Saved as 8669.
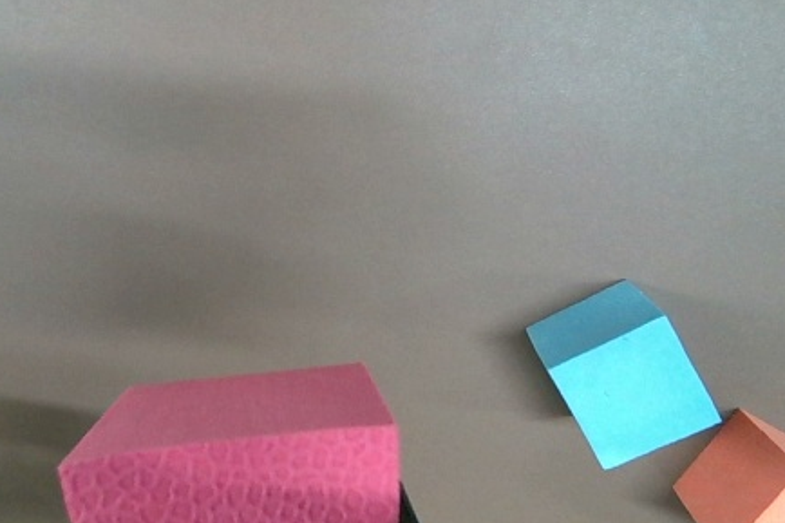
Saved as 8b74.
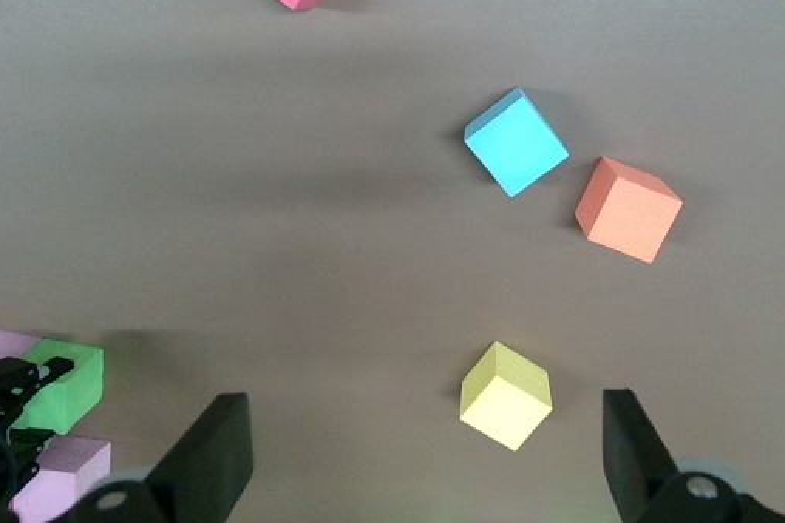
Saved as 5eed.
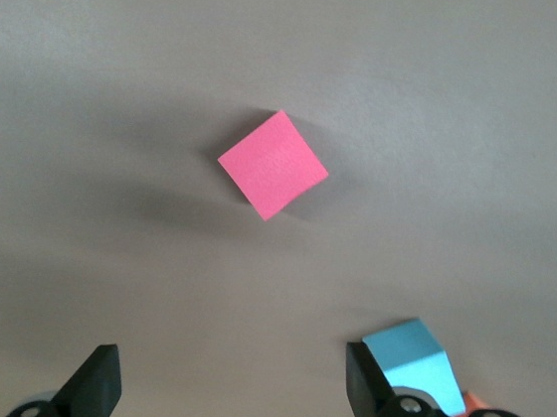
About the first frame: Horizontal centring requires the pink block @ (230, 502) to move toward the right.
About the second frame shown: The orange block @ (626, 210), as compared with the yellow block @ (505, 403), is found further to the right in the image.
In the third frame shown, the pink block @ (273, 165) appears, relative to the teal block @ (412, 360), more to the left.
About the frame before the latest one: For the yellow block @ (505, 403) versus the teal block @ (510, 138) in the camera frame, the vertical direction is down.
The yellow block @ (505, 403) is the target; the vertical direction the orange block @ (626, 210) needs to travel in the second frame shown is down.
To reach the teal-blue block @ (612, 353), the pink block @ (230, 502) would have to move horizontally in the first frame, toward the right.
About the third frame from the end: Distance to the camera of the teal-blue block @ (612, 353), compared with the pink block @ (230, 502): farther.
